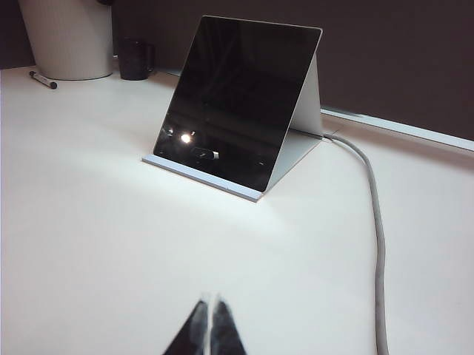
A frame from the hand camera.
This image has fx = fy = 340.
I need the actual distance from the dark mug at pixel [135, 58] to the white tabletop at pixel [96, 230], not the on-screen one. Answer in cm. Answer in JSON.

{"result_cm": 65}

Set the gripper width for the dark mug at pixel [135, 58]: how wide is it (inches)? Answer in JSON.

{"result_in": 4}

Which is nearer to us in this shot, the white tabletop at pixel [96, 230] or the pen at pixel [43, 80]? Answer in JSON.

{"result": "white tabletop"}

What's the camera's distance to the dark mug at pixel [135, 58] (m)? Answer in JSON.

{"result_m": 0.88}

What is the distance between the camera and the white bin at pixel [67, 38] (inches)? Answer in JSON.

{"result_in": 31}

